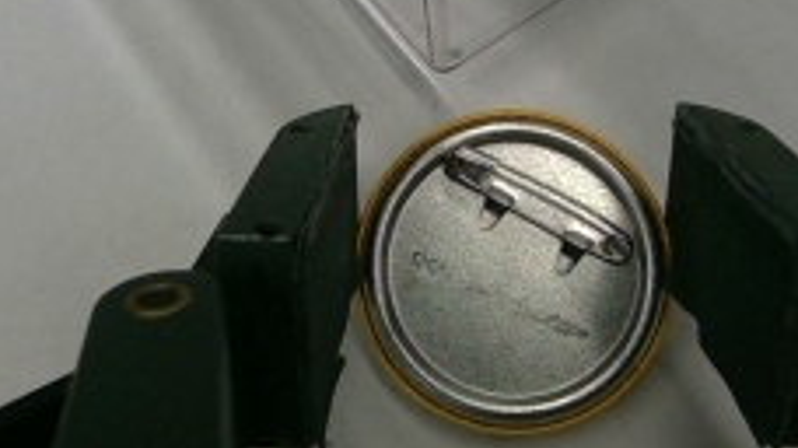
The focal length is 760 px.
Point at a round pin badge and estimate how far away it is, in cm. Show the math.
Location: (516, 271)
Edge pixels: (514, 113), (514, 432)
Size in the image = 432 − 113 = 319 px
True size ≈ 4.0 cm
Distance from the camera = focal length × true size / size in the image = 760 × 4.0 / 319 = 9.5 cm
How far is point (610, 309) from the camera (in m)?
0.09
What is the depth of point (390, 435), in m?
0.10
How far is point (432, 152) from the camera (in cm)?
9.9
